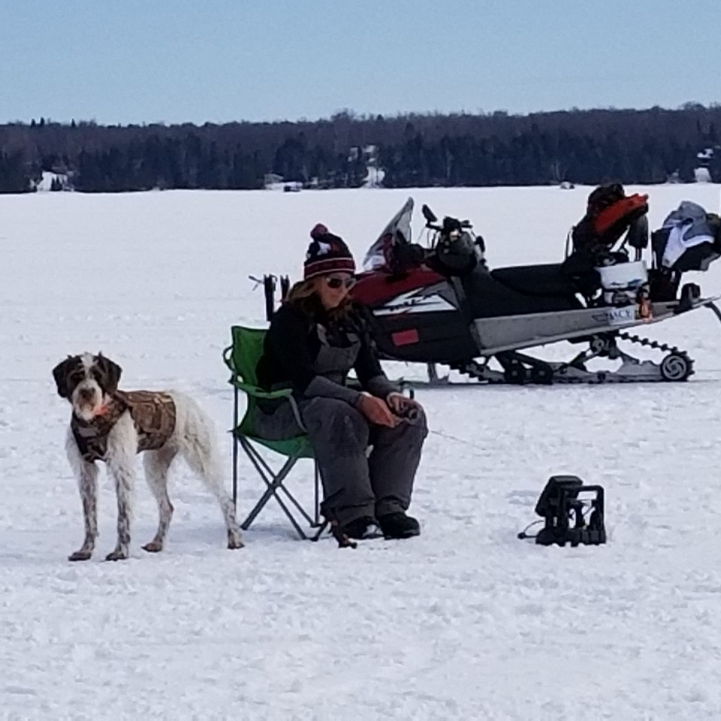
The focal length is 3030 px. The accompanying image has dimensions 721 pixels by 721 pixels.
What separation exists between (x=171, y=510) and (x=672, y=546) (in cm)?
163

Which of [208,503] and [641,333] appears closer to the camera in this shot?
[208,503]

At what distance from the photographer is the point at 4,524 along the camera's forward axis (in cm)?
1043

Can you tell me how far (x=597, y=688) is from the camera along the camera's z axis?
6.93m

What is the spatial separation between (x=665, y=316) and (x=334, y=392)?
7071 mm

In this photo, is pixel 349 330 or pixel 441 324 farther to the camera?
pixel 441 324

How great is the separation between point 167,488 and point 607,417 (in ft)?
15.0

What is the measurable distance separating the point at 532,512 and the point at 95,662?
11.2 ft

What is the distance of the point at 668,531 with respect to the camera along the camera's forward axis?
991cm

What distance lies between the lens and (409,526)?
9.88m

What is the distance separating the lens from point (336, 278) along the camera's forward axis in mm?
10119

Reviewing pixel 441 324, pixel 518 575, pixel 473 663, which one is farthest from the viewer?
pixel 441 324

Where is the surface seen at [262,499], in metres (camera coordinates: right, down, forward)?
(-0.33, 0.46, 10.10)

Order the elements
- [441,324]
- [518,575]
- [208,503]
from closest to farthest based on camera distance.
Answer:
[518,575], [208,503], [441,324]

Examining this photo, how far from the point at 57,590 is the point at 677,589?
177 centimetres

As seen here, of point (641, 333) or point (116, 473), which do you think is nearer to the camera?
point (116, 473)

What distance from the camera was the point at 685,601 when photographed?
27.0ft

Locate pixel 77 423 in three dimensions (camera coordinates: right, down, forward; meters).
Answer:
(-0.87, 0.20, 9.33)

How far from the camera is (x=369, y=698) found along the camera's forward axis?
22.4ft

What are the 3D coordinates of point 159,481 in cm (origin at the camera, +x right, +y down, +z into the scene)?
(-66, 39, 990)

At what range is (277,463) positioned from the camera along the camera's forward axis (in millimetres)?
12524

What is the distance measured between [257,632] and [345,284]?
2.56 meters

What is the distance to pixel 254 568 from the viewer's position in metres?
9.11
